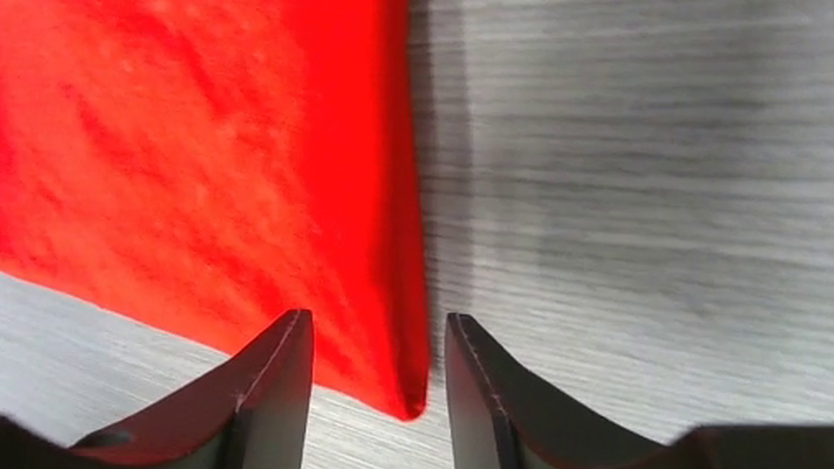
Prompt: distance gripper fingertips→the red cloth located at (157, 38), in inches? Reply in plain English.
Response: Around 4.0 inches to the red cloth.

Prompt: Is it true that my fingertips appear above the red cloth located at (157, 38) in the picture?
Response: No.

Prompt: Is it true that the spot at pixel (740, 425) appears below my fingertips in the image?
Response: Yes.

